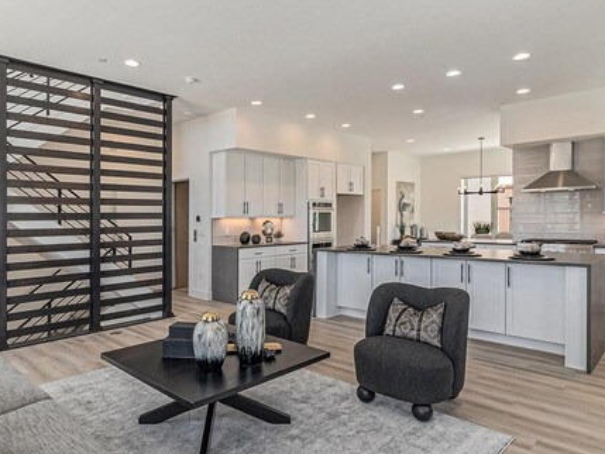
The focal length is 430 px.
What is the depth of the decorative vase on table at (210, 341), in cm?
238.5
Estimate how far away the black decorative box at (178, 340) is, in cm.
260.5
